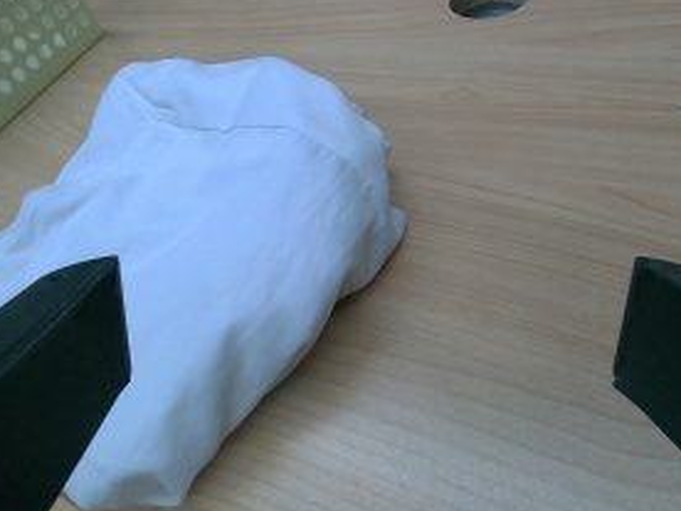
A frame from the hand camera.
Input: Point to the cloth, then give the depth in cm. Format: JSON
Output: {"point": [208, 243], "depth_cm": 21}
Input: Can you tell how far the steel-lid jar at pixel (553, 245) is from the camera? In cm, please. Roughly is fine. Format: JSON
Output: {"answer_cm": null}
